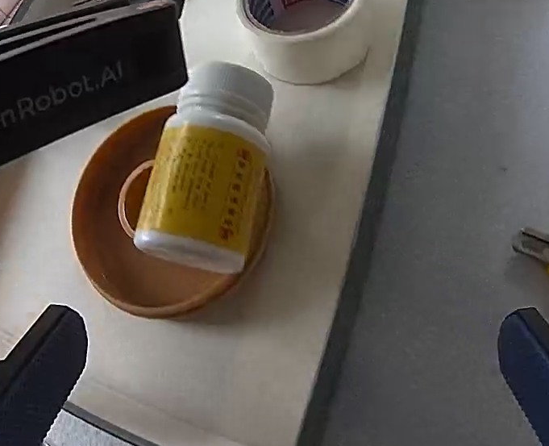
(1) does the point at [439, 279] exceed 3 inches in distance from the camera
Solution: Yes.
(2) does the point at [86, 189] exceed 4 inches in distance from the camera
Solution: Yes.
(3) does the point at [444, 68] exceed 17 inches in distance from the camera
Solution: No.
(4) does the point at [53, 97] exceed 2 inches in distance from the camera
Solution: Yes.
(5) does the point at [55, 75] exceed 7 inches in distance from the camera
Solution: No.
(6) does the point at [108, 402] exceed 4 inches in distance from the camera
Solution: Yes.
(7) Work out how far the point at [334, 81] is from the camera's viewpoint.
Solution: 7.6 inches.
